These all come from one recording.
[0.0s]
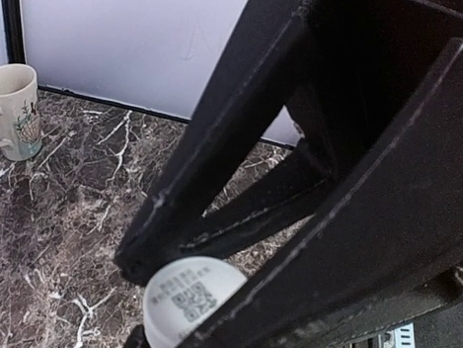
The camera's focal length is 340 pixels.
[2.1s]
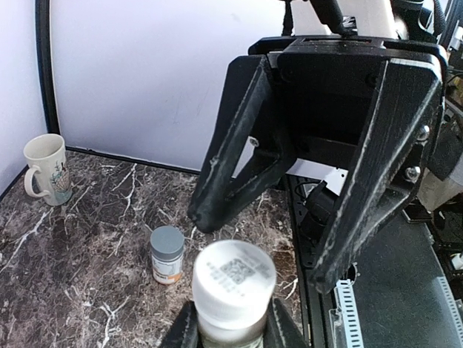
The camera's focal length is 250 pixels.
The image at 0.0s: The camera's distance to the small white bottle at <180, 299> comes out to 7.0cm.
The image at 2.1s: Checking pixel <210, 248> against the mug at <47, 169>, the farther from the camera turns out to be the mug at <47, 169>.
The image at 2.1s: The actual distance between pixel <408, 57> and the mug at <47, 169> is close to 54.2cm.
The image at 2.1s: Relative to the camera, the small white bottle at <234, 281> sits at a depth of 6.9cm.
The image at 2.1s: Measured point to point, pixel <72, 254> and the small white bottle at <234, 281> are 46.7cm apart.
